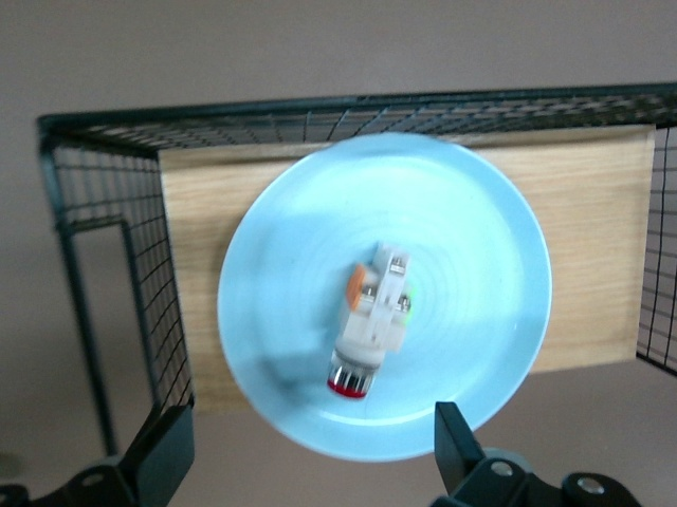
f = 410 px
how far the point at (499, 473) from the point at (348, 265)
A. 146 mm
B. 306 mm
A
How far does the camera sit from the point at (524, 431)?
A. 198 mm
B. 306 mm
C. 472 mm
C
Which one's further back, the point at (499, 473) or the point at (103, 174)?
A. the point at (499, 473)
B. the point at (103, 174)
B
What's the z-distance of the point at (613, 213) from the camera?
A. 550 mm
B. 1196 mm
C. 2601 mm
D. 253 mm
D
The point at (324, 296) — depth?
A. 2025 mm
B. 483 mm
C. 989 mm
D. 236 mm
D
How far does the camera sit from the point at (348, 265)?
A. 114 mm
B. 234 mm
B
How much distance separates the camera from the point at (321, 399)?
A. 369 mm
B. 246 mm
B
